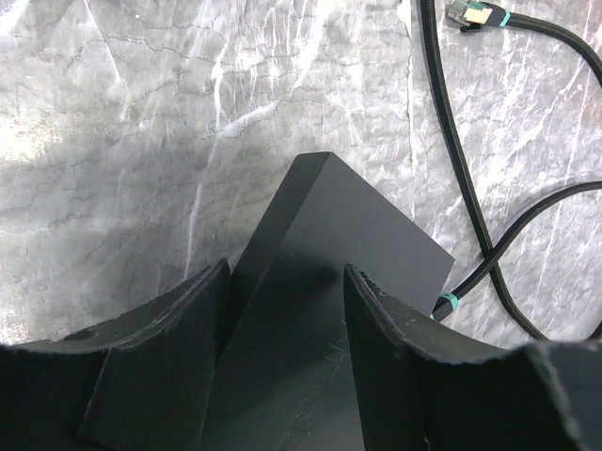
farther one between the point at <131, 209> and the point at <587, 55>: The point at <587, 55>
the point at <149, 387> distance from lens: 74 millimetres
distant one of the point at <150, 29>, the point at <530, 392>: The point at <150, 29>
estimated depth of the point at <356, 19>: 174 millimetres
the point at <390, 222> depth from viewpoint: 167 millimetres
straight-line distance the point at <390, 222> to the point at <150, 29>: 122 millimetres
